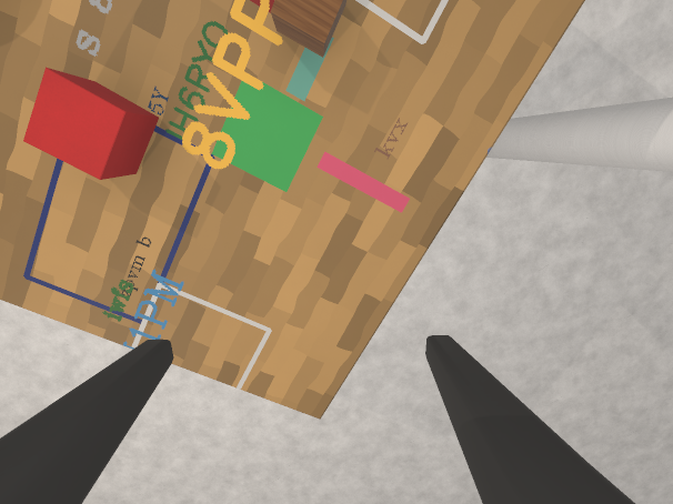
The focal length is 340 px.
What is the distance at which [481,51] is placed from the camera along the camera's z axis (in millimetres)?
203

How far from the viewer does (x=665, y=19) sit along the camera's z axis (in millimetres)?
882

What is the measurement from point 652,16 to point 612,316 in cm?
89.0

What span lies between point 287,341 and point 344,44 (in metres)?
0.20

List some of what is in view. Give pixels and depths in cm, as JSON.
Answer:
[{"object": "cube", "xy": [89, 126], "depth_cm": 16.7}, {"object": "block", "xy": [309, 14], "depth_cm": 16.6}]

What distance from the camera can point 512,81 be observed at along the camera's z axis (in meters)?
0.21

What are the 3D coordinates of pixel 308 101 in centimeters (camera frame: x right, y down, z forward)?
(-1.7, -9.1, 20.5)

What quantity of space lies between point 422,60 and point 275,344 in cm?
21.6

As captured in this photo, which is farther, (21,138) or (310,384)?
(310,384)

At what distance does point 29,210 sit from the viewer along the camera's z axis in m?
0.21

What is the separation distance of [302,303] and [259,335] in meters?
0.04

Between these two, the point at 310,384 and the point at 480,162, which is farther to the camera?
the point at 310,384

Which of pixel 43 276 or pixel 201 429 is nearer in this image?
pixel 43 276

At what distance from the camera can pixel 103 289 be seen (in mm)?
233

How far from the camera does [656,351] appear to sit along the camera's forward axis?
1.21 m

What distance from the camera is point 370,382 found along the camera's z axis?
1174 mm

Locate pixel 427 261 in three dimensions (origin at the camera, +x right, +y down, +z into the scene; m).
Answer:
(0.283, 0.031, 1.048)

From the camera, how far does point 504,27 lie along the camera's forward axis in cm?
19.9
